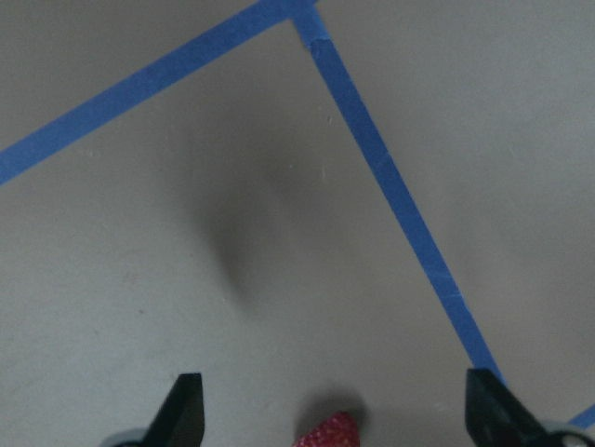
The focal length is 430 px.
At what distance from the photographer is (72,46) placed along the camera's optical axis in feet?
0.51

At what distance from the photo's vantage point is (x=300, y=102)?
17.0 centimetres

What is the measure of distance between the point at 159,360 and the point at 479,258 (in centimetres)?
14.5

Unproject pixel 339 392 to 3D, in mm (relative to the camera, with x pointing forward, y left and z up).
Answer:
(194, -18, -75)

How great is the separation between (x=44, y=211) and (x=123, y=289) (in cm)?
4.1

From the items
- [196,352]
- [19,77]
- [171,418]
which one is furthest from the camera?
[196,352]

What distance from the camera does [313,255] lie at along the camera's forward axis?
0.18 m

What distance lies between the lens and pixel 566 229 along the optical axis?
196 mm

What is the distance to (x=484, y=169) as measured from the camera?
7.29 inches

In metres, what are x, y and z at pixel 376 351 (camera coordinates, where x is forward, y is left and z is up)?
(0.193, -0.035, -0.057)

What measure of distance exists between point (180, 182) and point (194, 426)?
0.286 ft

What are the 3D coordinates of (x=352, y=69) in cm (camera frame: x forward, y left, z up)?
(17.0, -2.1, 6.1)

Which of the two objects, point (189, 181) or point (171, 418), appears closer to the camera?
point (171, 418)

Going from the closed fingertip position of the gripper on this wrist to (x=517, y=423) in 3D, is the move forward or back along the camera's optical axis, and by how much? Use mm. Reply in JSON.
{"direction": "back", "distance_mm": 49}

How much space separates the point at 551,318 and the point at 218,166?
0.17m

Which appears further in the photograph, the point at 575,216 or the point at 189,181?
the point at 575,216

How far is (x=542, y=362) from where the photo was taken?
20.6 cm

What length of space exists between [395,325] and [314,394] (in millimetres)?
47

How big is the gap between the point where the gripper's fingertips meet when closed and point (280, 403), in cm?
4.3

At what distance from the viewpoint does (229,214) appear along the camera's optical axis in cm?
17.4

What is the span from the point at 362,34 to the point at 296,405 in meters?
0.16

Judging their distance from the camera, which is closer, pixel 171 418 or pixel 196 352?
pixel 171 418

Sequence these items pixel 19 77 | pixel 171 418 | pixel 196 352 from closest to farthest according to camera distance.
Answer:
pixel 171 418 → pixel 19 77 → pixel 196 352

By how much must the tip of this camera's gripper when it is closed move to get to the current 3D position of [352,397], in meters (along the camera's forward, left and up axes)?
(0.035, -0.012, -0.020)

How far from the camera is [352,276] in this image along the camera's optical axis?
0.18 metres

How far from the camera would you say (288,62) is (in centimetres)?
16.7

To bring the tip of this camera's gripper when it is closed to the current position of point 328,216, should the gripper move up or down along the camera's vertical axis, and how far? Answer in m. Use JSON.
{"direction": "up", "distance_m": 0.061}
